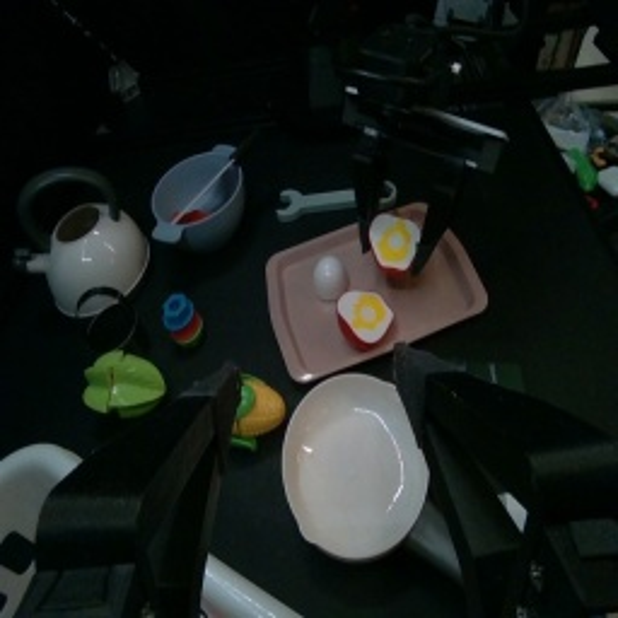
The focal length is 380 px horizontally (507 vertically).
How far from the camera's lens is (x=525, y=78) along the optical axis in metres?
0.619

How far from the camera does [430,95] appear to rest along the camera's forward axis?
292 millimetres

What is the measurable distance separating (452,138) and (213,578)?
0.286 meters

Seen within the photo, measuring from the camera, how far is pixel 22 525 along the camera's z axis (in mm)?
254

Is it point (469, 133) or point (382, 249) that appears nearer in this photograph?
point (469, 133)

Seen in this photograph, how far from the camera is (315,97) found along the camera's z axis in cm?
62.8

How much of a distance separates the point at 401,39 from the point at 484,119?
367 mm

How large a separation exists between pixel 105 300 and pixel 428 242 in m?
0.368

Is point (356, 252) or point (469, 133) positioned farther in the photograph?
point (356, 252)

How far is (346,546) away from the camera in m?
0.277

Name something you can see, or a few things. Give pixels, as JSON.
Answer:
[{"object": "wrench", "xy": [315, 203]}, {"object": "kettle", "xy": [85, 254]}, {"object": "small stacked toy", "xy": [179, 319]}, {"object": "white round pan", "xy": [356, 464]}, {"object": "green star", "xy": [121, 380]}, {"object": "blue bowl", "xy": [199, 194]}]

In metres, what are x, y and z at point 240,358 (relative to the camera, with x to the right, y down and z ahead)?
(-0.077, 0.038, 0.416)

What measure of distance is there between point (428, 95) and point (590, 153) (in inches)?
17.23

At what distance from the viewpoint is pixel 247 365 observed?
0.409 m

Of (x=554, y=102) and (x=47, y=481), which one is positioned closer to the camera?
(x=47, y=481)

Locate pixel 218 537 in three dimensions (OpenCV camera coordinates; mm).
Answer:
(-80, 147, 327)

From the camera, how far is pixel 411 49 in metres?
0.287

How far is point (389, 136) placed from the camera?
0.322 m
